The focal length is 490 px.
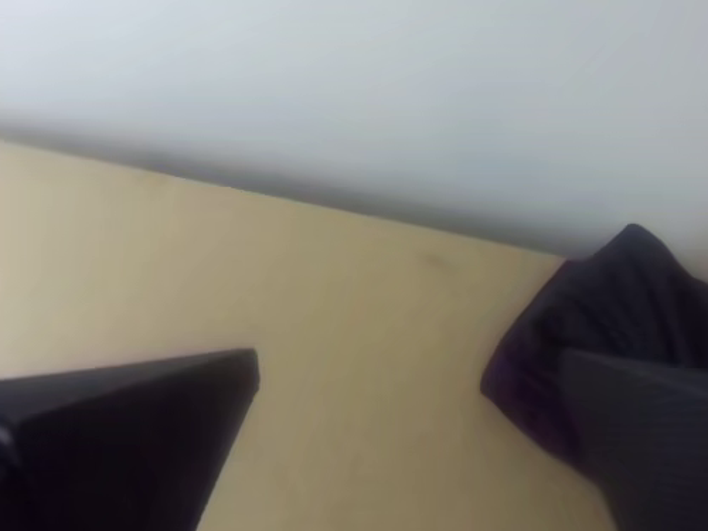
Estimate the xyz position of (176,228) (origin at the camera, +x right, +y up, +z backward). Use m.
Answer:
(-0.169, 0.033, -0.439)

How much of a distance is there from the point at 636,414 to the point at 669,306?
0.258 meters

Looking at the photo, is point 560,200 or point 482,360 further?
point 560,200

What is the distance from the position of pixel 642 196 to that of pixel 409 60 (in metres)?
0.315

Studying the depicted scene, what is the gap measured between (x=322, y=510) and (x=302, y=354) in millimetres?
120

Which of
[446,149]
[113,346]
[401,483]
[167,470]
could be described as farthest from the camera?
[446,149]

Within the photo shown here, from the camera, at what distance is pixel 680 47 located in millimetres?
361

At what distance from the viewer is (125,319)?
1.216ft

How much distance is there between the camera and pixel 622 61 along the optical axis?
0.393 m

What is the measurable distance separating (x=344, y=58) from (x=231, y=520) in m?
0.429

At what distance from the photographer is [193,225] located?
0.444 meters

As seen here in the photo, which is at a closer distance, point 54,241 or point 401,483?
point 401,483

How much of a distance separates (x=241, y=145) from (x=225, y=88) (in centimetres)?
7.9

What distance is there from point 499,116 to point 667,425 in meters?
0.465

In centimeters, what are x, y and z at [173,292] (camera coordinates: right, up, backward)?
(-15.3, -2.4, -39.3)

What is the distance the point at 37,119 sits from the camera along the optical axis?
2.081ft

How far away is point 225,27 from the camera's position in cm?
47.2

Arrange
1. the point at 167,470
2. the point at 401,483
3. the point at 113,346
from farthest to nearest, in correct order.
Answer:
1. the point at 113,346
2. the point at 401,483
3. the point at 167,470

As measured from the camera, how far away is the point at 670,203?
1.619 ft

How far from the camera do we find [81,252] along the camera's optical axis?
0.412 metres

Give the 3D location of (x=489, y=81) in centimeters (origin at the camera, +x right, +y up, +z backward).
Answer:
(13.3, 18.5, -45.0)

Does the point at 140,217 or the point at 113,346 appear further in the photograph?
the point at 140,217

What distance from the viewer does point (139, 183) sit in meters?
0.478
